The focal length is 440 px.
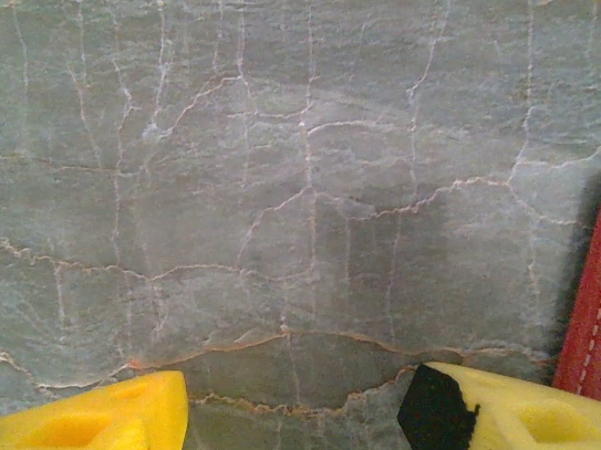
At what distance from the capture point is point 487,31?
8.9cm

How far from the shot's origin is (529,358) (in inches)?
3.41

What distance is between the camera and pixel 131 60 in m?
0.102

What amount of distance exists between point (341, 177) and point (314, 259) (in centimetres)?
1.9

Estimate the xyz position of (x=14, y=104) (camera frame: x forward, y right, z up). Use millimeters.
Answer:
(107, -71, 30)

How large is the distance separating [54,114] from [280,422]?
0.296 ft

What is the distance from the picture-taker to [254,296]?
0.316 ft

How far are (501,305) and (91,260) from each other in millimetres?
92

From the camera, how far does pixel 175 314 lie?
99 mm

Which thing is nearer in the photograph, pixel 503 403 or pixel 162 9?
pixel 503 403

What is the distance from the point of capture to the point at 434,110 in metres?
0.091

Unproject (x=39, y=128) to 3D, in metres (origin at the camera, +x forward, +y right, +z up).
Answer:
(0.106, -0.064, 0.024)

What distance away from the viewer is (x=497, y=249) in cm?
8.8

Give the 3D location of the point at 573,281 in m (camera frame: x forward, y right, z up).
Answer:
(0.086, 0.054, -0.011)

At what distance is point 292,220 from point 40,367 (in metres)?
0.071

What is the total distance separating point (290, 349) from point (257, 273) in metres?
0.018

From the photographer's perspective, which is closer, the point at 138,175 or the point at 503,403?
the point at 503,403

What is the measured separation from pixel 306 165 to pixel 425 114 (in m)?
0.027

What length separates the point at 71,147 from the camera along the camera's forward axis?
0.343 feet

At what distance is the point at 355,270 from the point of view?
9.3cm
